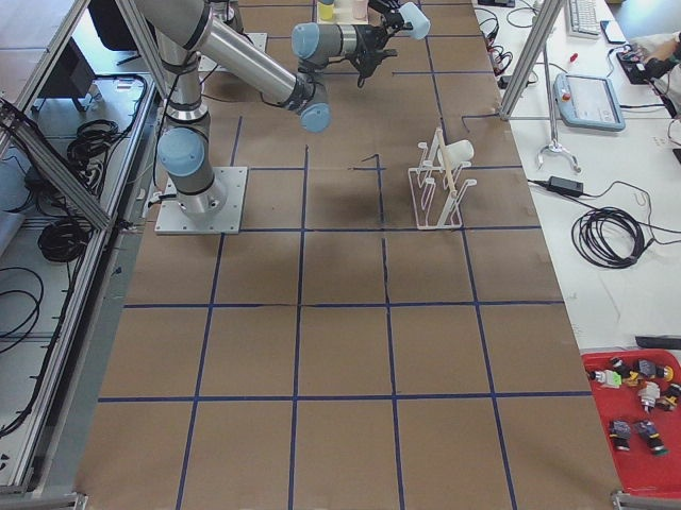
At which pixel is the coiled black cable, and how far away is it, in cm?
(605, 237), 122.0 cm
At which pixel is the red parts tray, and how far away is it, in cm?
(637, 390), 99.9 cm
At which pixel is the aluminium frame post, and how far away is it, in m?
(547, 21), 1.098 m
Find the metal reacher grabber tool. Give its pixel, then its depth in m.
(554, 146), 1.418 m
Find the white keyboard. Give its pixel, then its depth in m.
(581, 21), 1.761 m
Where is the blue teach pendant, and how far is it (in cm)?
(582, 101), 151.7 cm
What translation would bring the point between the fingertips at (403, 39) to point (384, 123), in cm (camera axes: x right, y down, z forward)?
-1.8, 13.4, 31.0
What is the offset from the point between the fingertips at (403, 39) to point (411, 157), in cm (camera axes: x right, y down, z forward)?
6.1, 27.5, 22.3
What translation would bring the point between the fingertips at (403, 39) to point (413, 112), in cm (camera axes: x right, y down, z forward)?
9.0, 8.2, 34.0
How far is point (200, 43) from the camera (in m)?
0.771
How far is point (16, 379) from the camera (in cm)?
160.9
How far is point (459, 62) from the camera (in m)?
1.566
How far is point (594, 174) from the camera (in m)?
1.366
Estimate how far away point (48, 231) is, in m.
1.925
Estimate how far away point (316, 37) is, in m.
0.936
